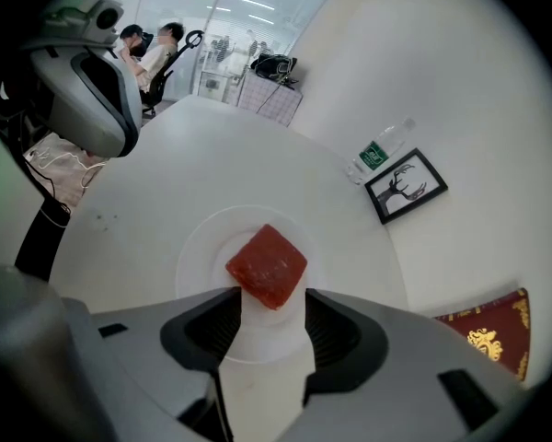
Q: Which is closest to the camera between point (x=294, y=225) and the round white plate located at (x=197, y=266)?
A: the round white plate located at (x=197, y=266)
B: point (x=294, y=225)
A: A
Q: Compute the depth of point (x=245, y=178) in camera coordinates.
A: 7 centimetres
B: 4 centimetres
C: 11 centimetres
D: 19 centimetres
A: D
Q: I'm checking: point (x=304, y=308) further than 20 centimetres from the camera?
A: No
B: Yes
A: A
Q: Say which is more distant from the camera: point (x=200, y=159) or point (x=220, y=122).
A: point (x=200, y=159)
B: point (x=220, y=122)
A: B
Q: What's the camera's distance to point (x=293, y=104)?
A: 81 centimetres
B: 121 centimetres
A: B
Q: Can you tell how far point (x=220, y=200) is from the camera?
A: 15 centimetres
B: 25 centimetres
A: A
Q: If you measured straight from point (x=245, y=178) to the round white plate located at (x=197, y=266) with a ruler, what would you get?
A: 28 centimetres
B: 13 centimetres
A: B
